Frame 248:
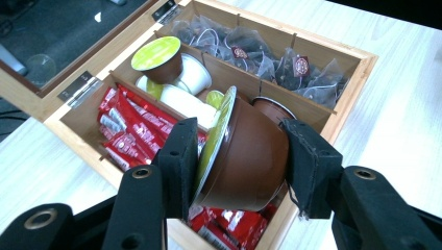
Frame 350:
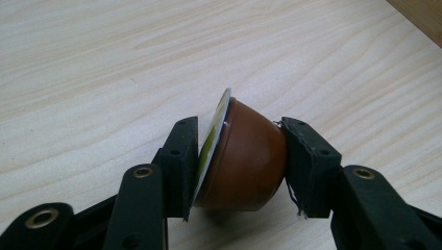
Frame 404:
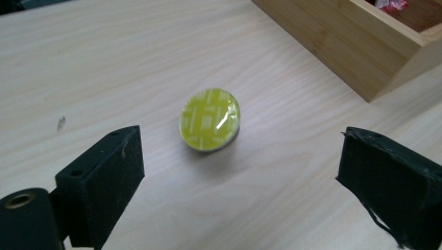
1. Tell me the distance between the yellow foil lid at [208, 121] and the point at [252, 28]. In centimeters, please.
19.3 cm
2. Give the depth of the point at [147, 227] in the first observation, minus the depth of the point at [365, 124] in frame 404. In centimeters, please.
-17.8 cm
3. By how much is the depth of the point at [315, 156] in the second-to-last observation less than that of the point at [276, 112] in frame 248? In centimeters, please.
14.1 cm
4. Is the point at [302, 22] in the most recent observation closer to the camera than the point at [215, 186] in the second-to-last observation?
no
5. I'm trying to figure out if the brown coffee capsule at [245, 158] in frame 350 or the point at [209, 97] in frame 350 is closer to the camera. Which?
the brown coffee capsule at [245, 158] in frame 350
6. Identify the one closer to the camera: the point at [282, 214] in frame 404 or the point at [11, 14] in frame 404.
the point at [282, 214] in frame 404
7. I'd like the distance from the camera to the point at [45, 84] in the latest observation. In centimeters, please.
23.9 cm
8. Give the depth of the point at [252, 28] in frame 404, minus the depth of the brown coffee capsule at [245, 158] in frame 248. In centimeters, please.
23.0 cm
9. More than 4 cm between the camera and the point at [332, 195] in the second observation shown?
yes
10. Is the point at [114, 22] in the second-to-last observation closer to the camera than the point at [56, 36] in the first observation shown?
yes
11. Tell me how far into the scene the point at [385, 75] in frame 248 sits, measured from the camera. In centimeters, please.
28.9 cm
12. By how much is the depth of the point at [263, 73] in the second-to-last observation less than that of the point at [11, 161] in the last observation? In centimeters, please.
4.4 cm
